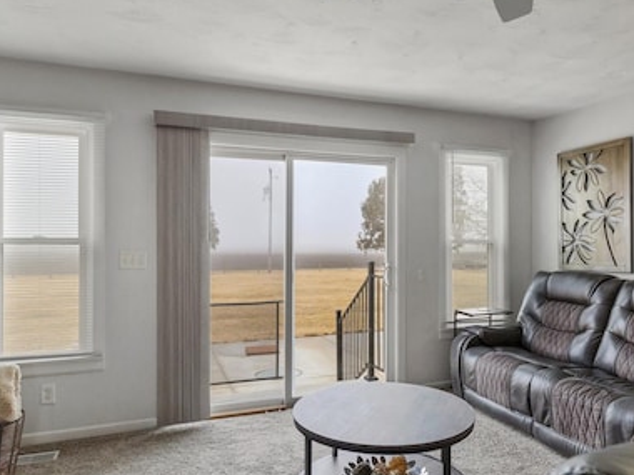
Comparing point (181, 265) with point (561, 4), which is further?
point (181, 265)

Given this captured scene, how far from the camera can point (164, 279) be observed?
12.0ft

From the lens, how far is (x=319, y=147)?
412 cm

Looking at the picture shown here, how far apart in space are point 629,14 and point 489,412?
2.67 m

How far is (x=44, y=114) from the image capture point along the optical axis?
11.2 ft

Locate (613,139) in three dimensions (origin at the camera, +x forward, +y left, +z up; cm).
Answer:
(401, -241, 80)

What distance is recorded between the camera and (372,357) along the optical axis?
436 centimetres

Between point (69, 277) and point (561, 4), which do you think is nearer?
point (561, 4)

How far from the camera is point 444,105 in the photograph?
440cm

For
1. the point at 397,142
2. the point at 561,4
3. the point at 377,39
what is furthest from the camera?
the point at 397,142

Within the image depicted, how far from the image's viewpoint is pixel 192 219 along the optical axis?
12.2 ft

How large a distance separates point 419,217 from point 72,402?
2996mm

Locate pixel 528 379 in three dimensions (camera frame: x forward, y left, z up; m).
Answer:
(3.22, -1.39, -0.93)

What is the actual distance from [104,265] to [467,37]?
2764mm

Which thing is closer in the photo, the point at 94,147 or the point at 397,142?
the point at 94,147

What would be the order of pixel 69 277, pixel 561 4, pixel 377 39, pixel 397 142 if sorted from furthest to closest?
pixel 397 142 → pixel 69 277 → pixel 377 39 → pixel 561 4

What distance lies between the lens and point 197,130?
12.3 ft

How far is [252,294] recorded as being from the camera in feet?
13.2

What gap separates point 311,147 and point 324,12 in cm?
151

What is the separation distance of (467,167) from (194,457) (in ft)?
11.1

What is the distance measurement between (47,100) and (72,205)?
70cm

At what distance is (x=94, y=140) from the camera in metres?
3.54

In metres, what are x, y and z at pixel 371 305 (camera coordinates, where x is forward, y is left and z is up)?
(4.30, -0.47, -0.59)
